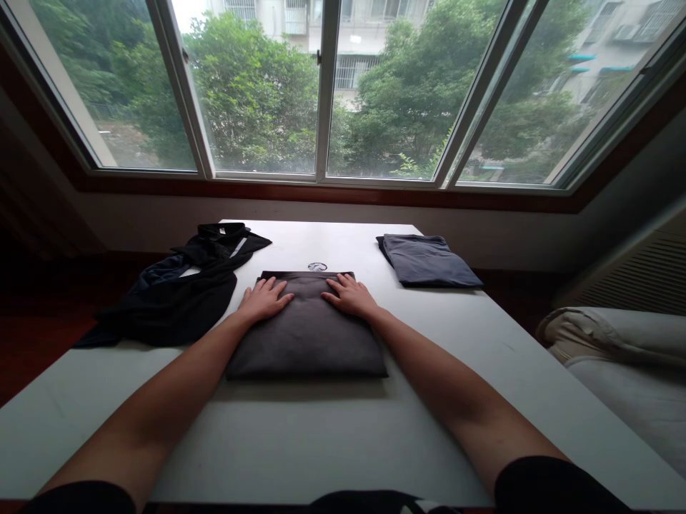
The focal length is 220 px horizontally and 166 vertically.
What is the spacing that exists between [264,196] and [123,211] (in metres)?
1.07

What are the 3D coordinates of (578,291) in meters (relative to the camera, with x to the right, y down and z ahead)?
(1.660, 0.326, 1.818)

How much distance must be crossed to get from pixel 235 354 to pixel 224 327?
2.61 inches

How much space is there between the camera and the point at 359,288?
1.814 ft

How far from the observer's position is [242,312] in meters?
0.42

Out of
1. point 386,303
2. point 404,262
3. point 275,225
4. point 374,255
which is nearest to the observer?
point 386,303

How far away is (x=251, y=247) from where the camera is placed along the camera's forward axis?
29.65 inches

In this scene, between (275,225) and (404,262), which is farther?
(275,225)

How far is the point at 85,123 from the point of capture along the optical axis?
1122 mm

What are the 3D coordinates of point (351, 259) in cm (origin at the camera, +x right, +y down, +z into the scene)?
(2.8, 1.1, 77.9)

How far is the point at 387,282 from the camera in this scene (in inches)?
26.53

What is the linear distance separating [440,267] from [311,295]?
1.345 feet

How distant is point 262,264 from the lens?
2.277ft

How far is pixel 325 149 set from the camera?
3.842 feet

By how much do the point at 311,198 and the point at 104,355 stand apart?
141.4 centimetres

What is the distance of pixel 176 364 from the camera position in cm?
29.8

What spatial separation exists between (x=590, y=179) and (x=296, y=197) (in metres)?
1.80

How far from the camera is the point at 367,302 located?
19.75 inches

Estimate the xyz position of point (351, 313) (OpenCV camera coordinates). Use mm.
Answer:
(15, 160, 483)

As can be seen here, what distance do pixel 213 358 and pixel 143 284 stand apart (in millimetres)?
385

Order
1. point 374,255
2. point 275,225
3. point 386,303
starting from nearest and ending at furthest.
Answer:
point 386,303, point 374,255, point 275,225

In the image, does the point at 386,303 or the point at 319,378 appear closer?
the point at 319,378
